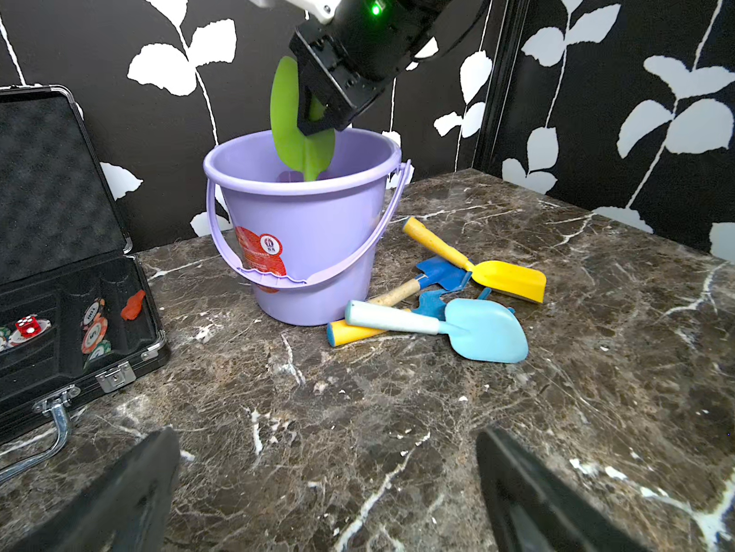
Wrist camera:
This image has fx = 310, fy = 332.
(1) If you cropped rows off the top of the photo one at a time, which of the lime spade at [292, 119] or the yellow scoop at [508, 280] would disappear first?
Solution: the lime spade
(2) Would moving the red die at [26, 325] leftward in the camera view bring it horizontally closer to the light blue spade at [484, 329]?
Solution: no
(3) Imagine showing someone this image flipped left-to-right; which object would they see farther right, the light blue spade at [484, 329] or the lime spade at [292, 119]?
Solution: the lime spade
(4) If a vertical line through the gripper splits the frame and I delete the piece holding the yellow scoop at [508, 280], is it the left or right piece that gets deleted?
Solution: right
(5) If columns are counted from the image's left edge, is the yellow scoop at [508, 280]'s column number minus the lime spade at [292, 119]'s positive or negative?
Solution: positive
